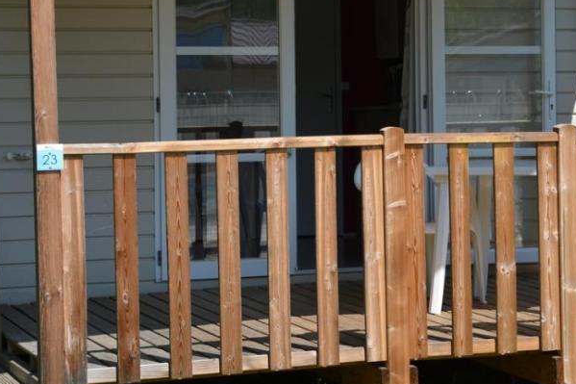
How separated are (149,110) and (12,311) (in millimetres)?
1241

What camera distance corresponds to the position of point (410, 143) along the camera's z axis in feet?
19.1

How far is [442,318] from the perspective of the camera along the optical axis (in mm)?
6597

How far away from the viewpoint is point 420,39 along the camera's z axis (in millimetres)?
8076

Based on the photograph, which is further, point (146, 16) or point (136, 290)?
point (146, 16)

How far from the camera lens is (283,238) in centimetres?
575

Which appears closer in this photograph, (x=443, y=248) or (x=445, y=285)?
(x=443, y=248)

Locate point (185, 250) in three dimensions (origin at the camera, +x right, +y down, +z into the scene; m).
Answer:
(-0.39, 0.22, 5.61)

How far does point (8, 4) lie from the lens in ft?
23.9

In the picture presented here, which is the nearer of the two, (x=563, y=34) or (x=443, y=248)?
(x=443, y=248)

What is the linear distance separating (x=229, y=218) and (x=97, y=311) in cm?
178

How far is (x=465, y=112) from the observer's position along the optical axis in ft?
26.7

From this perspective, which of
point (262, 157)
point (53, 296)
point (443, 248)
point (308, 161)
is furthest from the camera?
point (308, 161)

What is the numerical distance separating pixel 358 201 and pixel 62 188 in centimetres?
540

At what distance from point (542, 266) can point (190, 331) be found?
1.49 metres

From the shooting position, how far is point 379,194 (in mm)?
5824

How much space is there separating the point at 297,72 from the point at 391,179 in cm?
469

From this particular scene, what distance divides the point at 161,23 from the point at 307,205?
3.08 metres

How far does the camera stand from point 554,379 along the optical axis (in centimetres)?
610

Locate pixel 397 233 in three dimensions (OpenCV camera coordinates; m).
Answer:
(0.44, 0.17, 5.84)

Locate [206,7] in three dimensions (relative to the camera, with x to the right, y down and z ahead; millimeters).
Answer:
(-431, -974, 7638)

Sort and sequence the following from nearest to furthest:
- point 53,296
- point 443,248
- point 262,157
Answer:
point 53,296
point 443,248
point 262,157

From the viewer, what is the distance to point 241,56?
7.71 m
